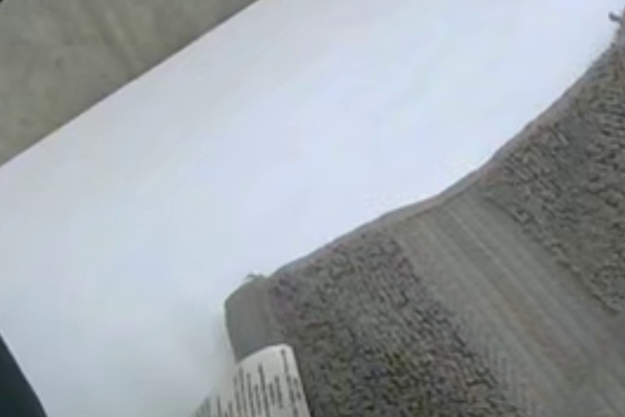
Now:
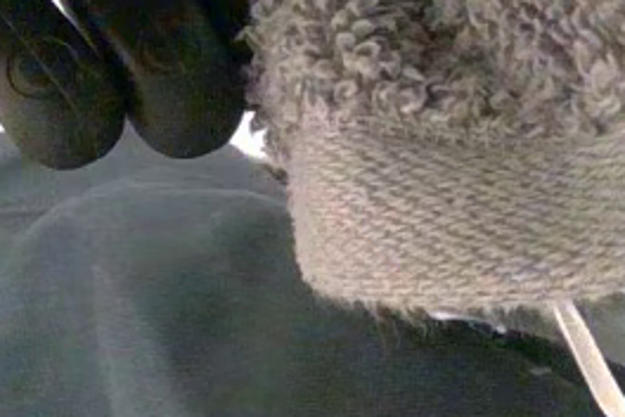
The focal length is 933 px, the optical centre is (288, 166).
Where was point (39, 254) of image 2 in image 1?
out of view
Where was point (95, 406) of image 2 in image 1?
out of view
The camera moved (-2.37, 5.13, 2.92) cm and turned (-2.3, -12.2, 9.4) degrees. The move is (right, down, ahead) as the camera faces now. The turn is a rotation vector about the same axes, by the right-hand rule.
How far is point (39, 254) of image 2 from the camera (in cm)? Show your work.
Same point in image 1: out of view, so can't triangulate
Depth ≈ 20.3 cm
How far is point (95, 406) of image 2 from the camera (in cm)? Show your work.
Same point in image 1: out of view, so can't triangulate
Depth ≈ 18.2 cm
